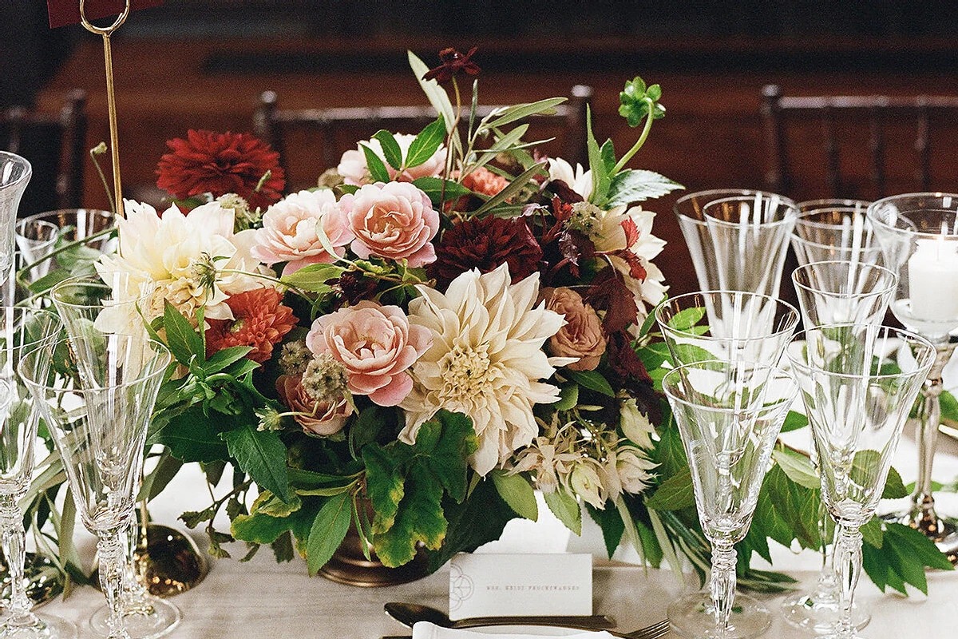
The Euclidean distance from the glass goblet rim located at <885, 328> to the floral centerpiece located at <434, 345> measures 289 mm.
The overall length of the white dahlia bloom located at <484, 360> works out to 121 mm.
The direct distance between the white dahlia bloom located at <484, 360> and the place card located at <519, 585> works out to 165 mm.
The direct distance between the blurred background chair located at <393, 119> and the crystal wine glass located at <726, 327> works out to 713 mm.
